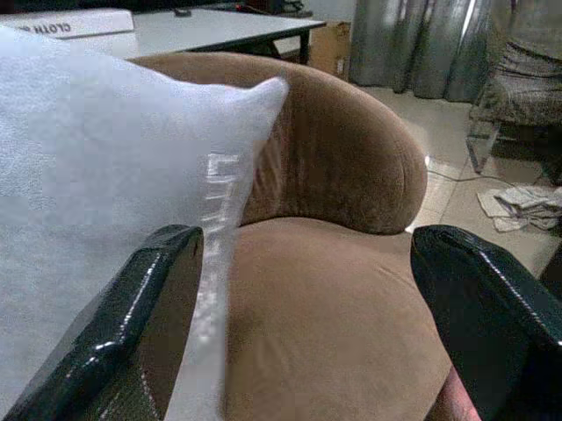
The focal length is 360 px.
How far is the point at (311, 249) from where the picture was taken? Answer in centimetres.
71.0 centimetres.
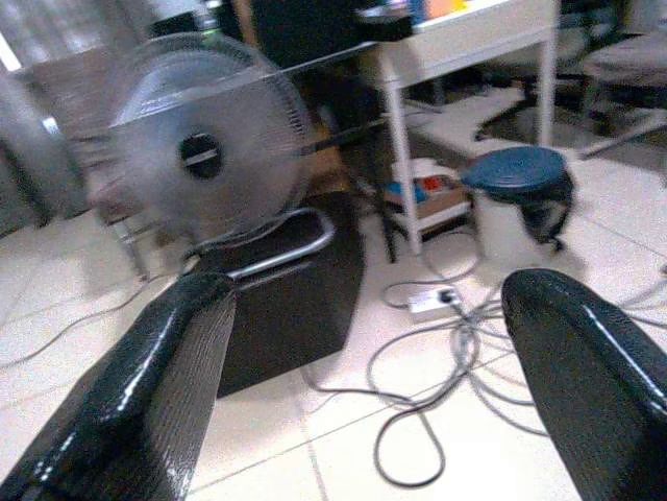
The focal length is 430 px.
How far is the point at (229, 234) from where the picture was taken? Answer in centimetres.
95.7 centimetres.
